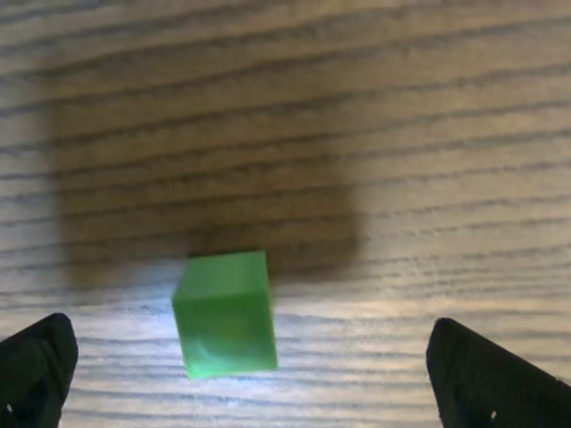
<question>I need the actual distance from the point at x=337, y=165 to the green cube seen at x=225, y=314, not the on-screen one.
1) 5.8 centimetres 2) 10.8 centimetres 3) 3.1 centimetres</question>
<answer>1</answer>
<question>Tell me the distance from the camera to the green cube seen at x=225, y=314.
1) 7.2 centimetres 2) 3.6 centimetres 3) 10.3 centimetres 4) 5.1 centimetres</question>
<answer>3</answer>
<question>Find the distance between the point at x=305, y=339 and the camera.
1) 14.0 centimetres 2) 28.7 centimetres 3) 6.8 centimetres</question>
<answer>1</answer>
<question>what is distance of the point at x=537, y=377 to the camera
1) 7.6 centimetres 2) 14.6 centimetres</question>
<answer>1</answer>
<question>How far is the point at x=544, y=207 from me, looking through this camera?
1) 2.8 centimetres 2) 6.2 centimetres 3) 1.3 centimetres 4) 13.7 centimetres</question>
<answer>4</answer>
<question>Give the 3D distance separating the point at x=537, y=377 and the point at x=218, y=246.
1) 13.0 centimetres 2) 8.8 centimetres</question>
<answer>2</answer>
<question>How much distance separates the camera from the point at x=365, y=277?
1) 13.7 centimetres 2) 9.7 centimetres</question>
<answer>1</answer>
